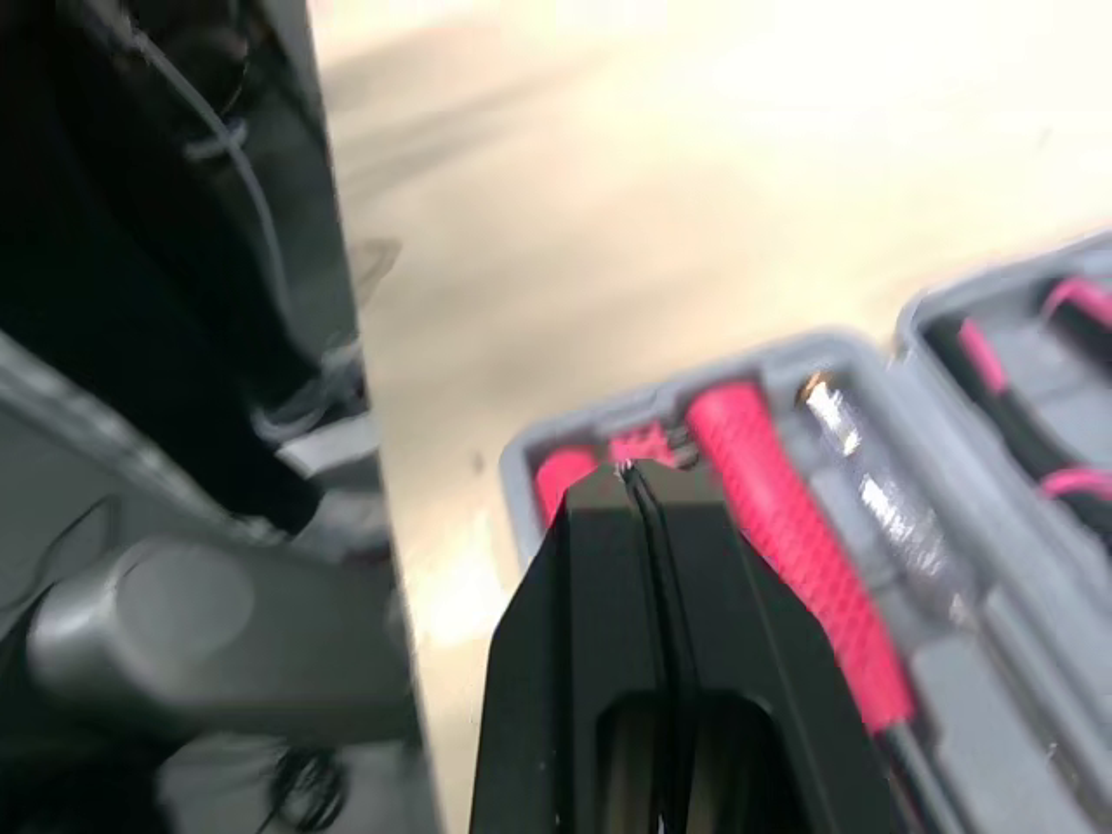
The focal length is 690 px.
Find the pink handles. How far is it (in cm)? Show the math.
Location: (782, 504)
Edge pixels: (712, 391), (892, 720)
Span in pixels = sqrt((892 - 712)^2 + (720 - 391)^2) = 375 px
Actual span ≈ 9.9 cm
Depth = focal length * actual span / span in pixels = 690 * 9.9 / 375 = 18.2 cm
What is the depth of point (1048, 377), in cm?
20.0
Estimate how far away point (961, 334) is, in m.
0.21
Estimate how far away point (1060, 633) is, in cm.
15.5
